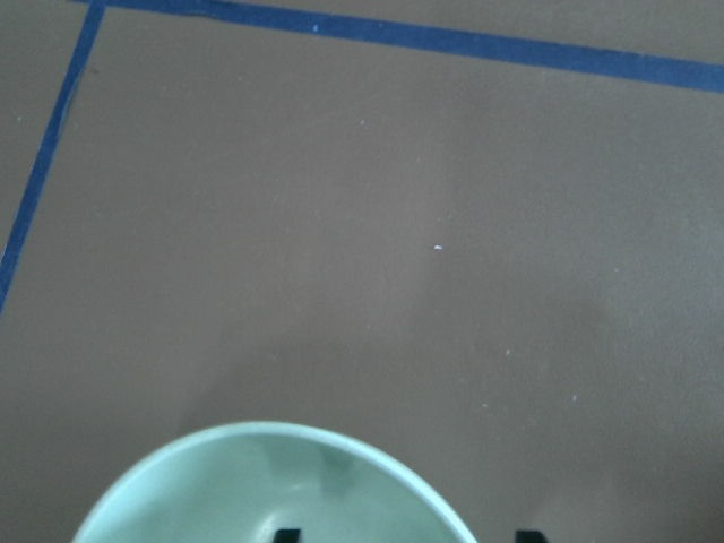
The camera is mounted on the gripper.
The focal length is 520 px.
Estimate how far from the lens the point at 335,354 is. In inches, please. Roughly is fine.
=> about 8 in
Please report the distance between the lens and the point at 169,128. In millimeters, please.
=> about 230 mm
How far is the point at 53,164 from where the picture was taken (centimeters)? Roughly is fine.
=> about 24 cm
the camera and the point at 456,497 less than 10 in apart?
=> yes
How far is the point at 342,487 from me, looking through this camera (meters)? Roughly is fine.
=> about 0.19 m
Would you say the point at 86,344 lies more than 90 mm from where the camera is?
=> yes
